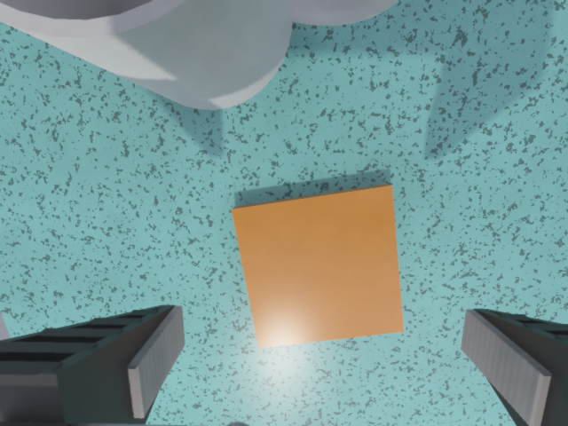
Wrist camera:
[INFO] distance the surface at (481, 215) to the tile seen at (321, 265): 84 mm
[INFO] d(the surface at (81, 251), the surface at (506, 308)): 231 mm
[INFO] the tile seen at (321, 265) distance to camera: 138 mm
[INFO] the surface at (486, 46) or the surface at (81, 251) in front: the surface at (486, 46)
